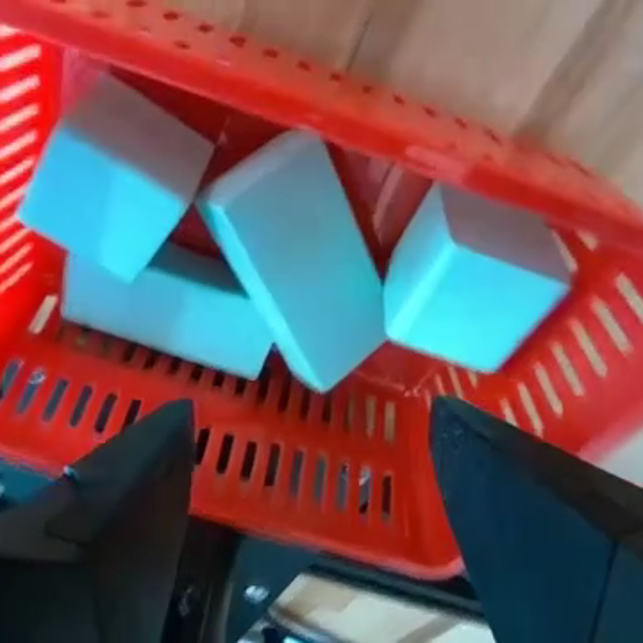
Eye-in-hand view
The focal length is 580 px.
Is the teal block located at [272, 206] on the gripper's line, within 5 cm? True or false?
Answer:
True.
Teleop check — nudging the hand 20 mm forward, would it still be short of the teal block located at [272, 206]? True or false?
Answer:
True.
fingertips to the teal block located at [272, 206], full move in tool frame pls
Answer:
Left 0.9 cm, up 3.7 cm, forward 3.3 cm.
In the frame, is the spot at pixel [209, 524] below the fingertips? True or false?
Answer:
True.
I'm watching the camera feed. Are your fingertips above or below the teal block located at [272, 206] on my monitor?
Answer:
Below.
